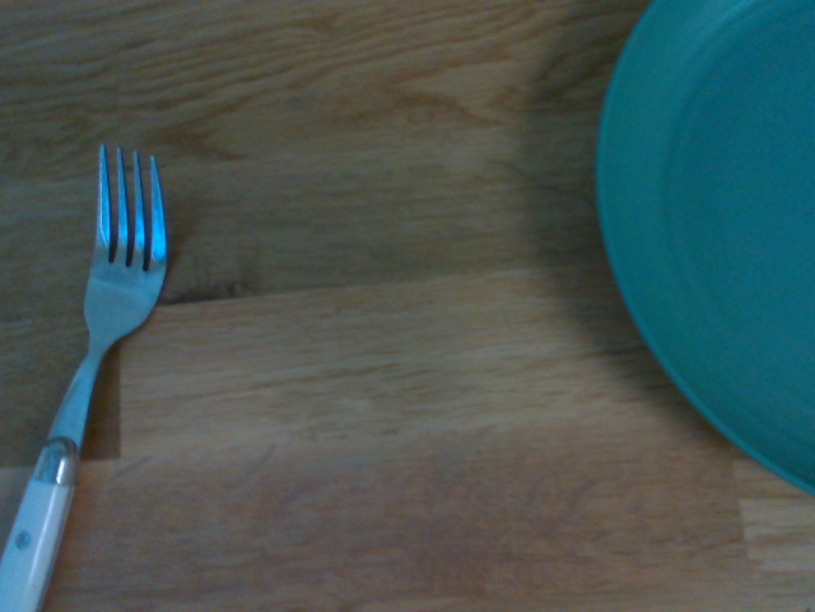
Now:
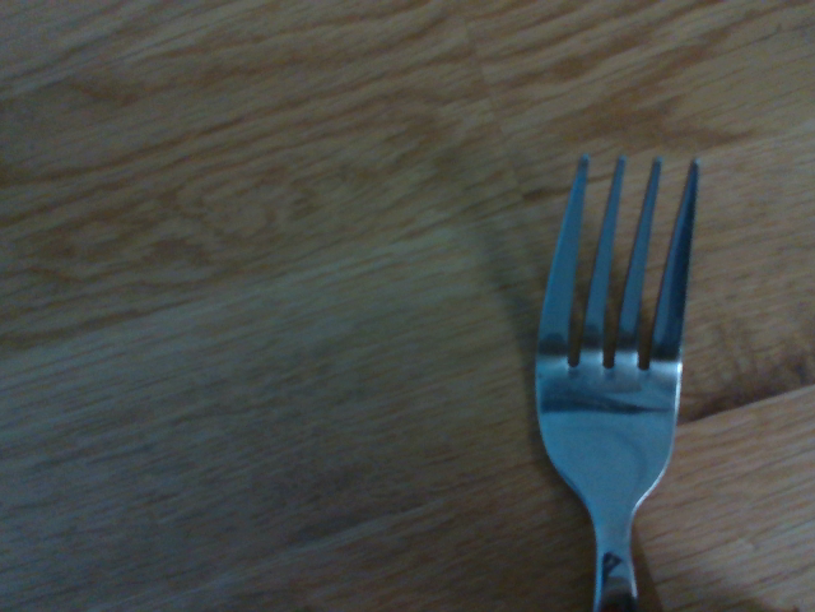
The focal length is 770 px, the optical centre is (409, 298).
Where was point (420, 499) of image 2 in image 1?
[21, 317]
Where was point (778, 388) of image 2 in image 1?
[216, 296]
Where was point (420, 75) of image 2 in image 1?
[87, 96]
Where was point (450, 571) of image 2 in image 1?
[23, 357]
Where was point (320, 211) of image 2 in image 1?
[17, 159]
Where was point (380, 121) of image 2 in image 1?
[59, 118]
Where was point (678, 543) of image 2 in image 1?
[139, 367]
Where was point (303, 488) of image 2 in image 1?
out of view
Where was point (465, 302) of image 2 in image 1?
[73, 220]
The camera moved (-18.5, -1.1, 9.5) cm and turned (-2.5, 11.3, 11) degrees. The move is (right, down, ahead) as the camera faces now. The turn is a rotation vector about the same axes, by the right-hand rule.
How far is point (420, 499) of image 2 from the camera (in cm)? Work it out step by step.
Match in image 1: (21, 317)
Lens distortion: small
Corrected for the turn = (21, 317) rotated by (2.5, -11.3, -11) degrees = (-182, 383)
Disparity in x = -182 - 420 = -602 px
Pixels from centre = -182 - 409 = -591 px
Depth = (focal length · move right - pixels from centre · move ahead) / disparity = (770 · (-18.5) - (-591) · 9.5) / (-602) = (-14245 - (-5614.5)) / (-602) = -8630.5 / (-602) = 14.3 cm
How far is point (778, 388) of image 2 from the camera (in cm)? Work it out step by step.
Match in image 1: (216, 296)
Lens distortion: small
Corrected for the turn = (216, 296) rotated by (2.5, -11.3, -11) degrees = (45, 316)
Disparity in x = 45 - 778 = -733 px
Pixels from centre = 45 - 409 = -364 px
Depth = (focal length · move right - pixels from centre · move ahead) / disparity = (770 · (-18.5) - (-364) · 9.5) / (-733) = (-14245 - (-3458)) / (-733) = -10787 / (-733) = 14.7 cm
